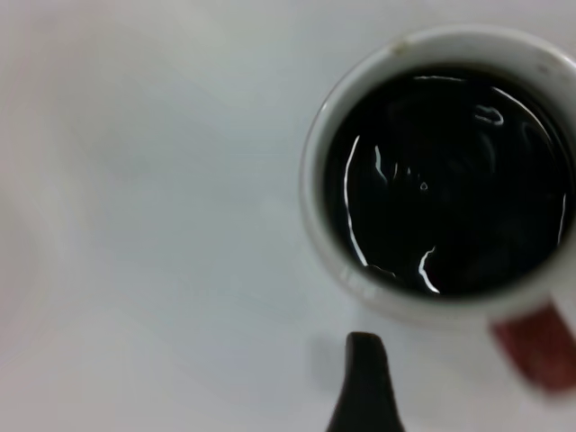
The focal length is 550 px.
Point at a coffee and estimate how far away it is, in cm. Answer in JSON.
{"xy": [445, 180], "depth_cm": 23.3}
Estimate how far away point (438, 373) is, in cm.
23.3
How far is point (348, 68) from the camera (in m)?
0.242
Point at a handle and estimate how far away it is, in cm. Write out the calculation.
Position in the image: (538, 348)
Endpoints: (524, 317), (561, 391)
Apparent size = √((561 − 524)² + (391 − 317)²) = 83 px
Real size ≈ 3.3 cm
Distance from the camera = focal length × real size ÷ apparent size = 550 × 3.3 ÷ 83 = 21.9 cm
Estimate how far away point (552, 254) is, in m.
0.226
